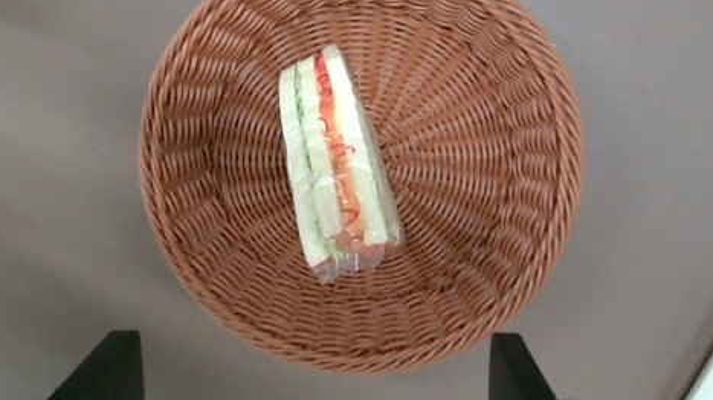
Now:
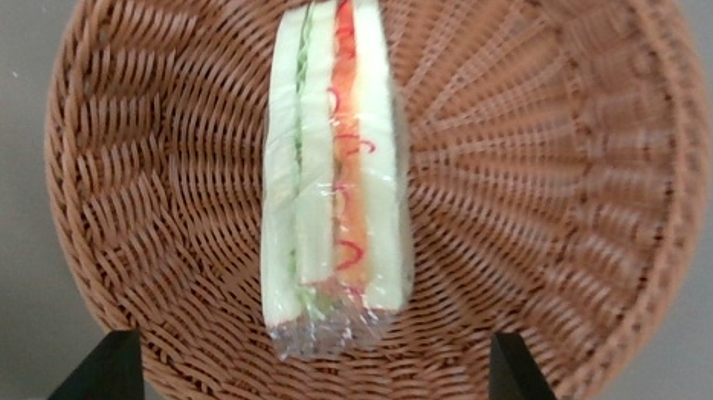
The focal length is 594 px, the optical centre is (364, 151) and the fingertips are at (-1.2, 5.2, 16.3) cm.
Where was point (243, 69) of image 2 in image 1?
[260, 115]
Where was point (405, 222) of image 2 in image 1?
[385, 191]
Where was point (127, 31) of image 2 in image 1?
[180, 106]
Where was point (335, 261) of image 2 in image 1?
[343, 221]
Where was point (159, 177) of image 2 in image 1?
[218, 200]
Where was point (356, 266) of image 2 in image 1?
[356, 221]
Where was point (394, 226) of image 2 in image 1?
[374, 193]
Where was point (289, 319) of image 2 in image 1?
[322, 261]
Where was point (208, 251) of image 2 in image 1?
[261, 244]
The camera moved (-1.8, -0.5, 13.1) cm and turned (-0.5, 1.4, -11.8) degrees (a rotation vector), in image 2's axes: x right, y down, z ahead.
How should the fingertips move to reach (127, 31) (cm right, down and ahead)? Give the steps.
Same point in image 1: (180, 106)
Lens distortion: small
Without the rotation = (180, 106) rotated by (0.5, -1.4, 11.8) degrees = (178, 62)
Shift in x = 178 - 127 = 51 px
Pixels from centre = 178 - 364 = -186 px
Depth = (focal length × move right - pixels from centre × move ahead) / shift = (594 × (-1.8) - (-186) × 13.1) / 51 = (-1069.2 - (-2436.6)) / 51 = 1367.4 / 51 = 26.8 cm
Right of the camera = (x - centre x) × depth / focal length = (127 - 364) × 26.8 / 594 = -10.7 cm
Down from the camera = (y - centre y) × depth / focal length = (31 - 151) × 26.8 / 594 = -5.4 cm
Offset = (right, down, depth) - fingertips = (-10.7, -5.4, 26.8) - (-1.2, 5.2, 16.3) = (-9.5, -10.6, 10.5) cm
Would closing now pinch that exact spot? no
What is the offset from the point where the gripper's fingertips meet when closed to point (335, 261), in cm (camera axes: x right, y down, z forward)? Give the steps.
Same point in image 1: (343, 221)
Lens distortion: small
Without the rotation = (343, 221) rotated by (0.5, -1.4, 11.8) degrees = (315, 209)
Shift in y = 209 - 261 = -52 px
Pixels from centre = 209 - 151 = 58 px
Depth = (focal length × move down - pixels from centre × move ahead) / shift = (594 × (-0.5) - 58 × 13.1) / (-52) = (-297 - 759.8) / (-52) = -1056.8 / (-52) = 20.3 cm
Right of the camera = (x - centre x) × depth / focal length = (335 - 364) × 20.3 / 594 = -1.0 cm
Down from the camera = (y - centre y) × depth / focal length = (261 - 151) × 20.3 / 594 = 3.8 cm
Offset = (right, down, depth) - fingertips = (-1.0, 3.8, 20.3) - (-1.2, 5.2, 16.3) = (0.2, -1.4, 4.0) cm
Would closing now pinch that exact spot? no
